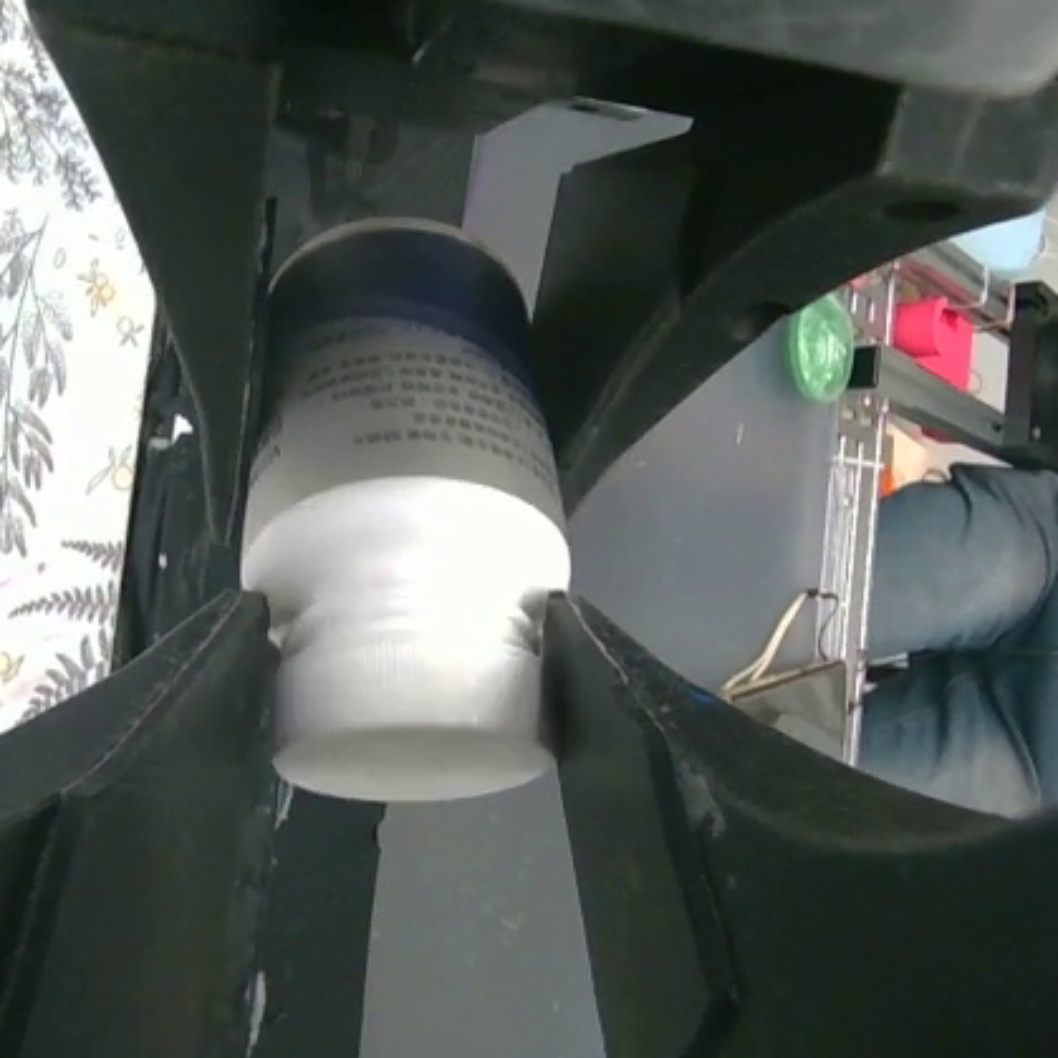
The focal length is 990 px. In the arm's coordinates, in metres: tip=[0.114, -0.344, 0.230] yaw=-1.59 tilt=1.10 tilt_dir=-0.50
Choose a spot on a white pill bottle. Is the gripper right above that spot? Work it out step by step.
White pill bottle: at (407, 559)
Where the gripper would land: (403, 613)
Offset right in the picture ~ -0.011 m
Offset up in the picture ~ 0.009 m
Picture right, in the arm's axes = (cos(yaw), sin(yaw)) = (cos(-1.59), sin(-1.59)) = (-0.019, -1.000)
Picture up, in the arm's axes = (-sin(yaw), cos(yaw)) = (1.000, -0.019)
Move = offset right * picture right + offset up * picture up = -0.011 * (-0.019, -1.000) + 0.009 * (1.000, -0.019) = (0.009, 0.011) m
Target = tip + move = (0.114, -0.344) + (0.009, 0.011) = (0.123, -0.333) m
Length of the move = sqrt(0.009**2 + 0.011**2) = 0.014 m
Lined up (within 0.02 m)? 0.014 < 0.02, so yes
